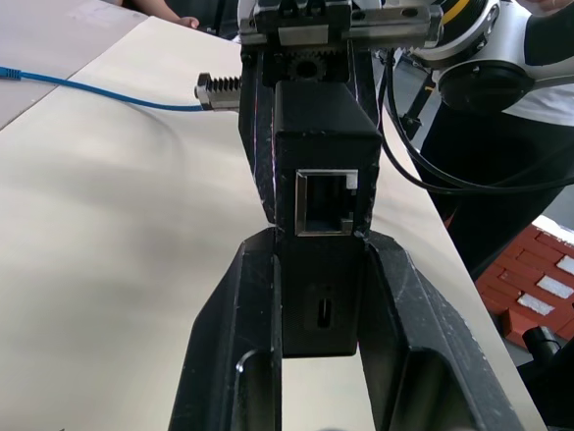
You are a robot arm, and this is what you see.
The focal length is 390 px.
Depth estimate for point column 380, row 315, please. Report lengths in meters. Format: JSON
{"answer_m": 0.071}
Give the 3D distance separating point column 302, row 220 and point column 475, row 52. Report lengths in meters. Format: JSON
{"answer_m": 0.264}
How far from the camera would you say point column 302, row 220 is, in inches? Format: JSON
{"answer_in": 3.2}
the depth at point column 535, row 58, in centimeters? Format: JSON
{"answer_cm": 27.4}
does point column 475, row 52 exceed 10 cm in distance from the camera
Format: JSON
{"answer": true}
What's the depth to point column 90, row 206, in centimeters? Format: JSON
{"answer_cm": 25.2}
